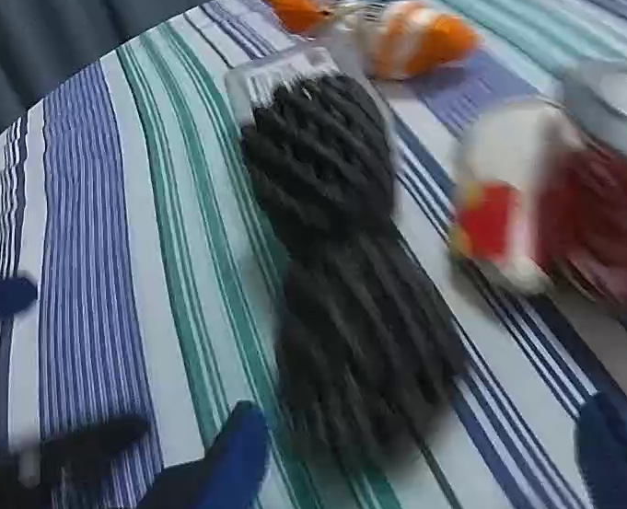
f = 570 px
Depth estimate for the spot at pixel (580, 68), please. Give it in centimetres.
Close to 15.5cm.
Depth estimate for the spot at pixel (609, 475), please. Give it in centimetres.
Close to 9.0cm.
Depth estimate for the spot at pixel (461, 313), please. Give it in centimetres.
Close to 18.1cm.
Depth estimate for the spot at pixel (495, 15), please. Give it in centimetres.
Close to 31.6cm.
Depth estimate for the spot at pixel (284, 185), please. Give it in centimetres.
Close to 16.8cm.
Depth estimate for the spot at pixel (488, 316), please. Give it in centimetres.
Close to 17.8cm.
